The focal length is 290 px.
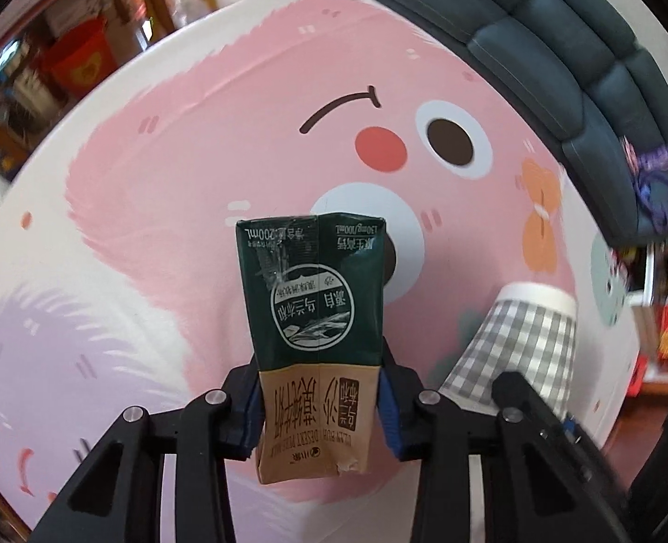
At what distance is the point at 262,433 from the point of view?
0.090 metres

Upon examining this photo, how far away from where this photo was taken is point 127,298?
0.402ft

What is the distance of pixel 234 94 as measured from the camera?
0.491 ft

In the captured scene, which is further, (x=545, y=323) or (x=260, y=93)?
(x=260, y=93)

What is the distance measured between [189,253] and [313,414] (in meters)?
0.098

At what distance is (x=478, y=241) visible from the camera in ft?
0.552

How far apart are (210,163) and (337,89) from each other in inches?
3.83

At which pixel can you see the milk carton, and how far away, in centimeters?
(315, 332), 9.5 centimeters

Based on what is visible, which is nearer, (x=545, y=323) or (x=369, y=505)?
(x=545, y=323)

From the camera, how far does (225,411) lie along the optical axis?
0.074 metres

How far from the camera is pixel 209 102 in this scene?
0.146 meters

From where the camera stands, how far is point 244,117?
149 mm

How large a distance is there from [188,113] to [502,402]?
0.236 m

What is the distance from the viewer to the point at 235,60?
0.154 metres

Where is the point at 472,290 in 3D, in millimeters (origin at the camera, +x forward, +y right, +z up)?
(163, 86, -12)

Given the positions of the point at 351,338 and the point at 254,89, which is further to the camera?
the point at 254,89

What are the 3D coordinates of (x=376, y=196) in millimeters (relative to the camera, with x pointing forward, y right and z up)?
(158, 24, 42)
